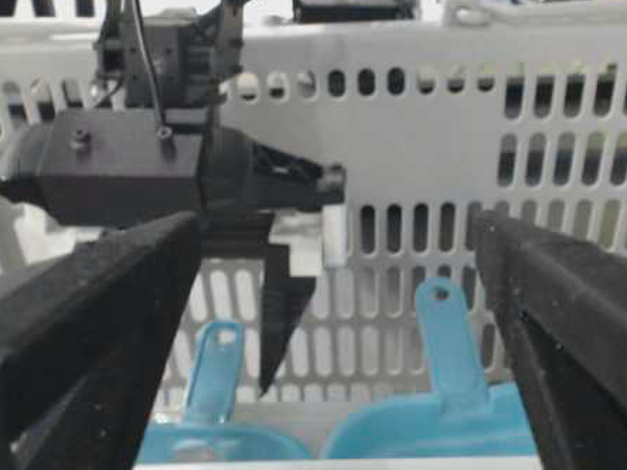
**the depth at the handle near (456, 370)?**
0.39m

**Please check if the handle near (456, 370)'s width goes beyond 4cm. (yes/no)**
No

